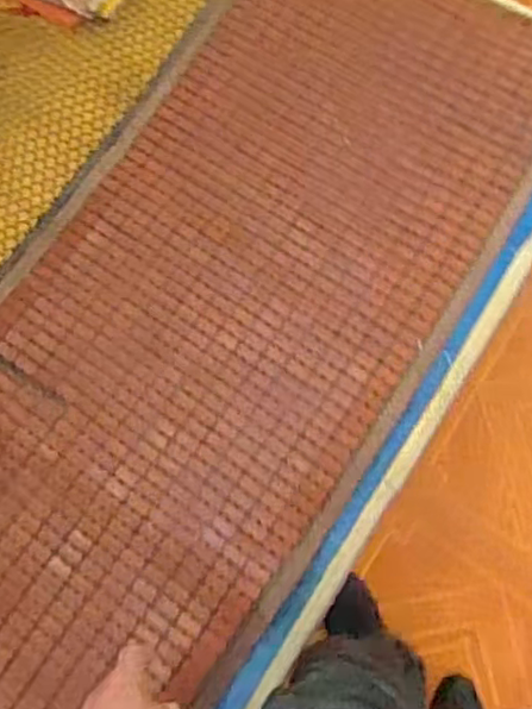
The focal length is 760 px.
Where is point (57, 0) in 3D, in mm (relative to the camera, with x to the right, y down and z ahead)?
(-259, -442, 909)

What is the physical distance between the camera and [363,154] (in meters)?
0.90

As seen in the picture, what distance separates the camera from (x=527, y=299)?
148.1cm

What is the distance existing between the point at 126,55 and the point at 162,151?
0.466ft

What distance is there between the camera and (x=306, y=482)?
2.711 ft

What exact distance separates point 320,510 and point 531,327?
2.696 feet

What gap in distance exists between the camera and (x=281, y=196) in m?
0.90

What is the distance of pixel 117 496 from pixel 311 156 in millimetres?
451

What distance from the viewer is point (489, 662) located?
55.00 inches

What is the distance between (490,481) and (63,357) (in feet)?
2.87

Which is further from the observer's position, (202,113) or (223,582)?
(202,113)

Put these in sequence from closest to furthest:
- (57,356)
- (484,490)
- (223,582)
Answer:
(223,582) → (57,356) → (484,490)

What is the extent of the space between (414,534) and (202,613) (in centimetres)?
70.4

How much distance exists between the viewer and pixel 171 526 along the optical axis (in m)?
0.84

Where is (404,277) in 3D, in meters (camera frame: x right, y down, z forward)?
(0.160, -0.091, 0.855)

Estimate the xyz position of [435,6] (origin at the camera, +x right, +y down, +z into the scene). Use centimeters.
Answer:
(21.7, -44.7, 90.8)

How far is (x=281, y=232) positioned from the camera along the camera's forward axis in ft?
2.92

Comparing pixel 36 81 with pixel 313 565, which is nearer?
pixel 313 565

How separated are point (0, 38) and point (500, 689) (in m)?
1.32

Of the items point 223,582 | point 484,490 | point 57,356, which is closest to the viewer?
point 223,582

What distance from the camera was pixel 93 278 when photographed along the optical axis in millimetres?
913

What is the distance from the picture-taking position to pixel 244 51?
94.5 centimetres
